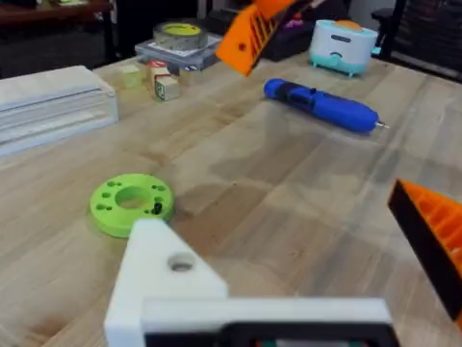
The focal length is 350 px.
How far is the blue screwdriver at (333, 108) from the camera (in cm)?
61.1
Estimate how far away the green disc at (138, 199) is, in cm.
37.6
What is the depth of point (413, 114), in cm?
66.3
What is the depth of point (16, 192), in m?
0.40
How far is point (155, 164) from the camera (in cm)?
46.8
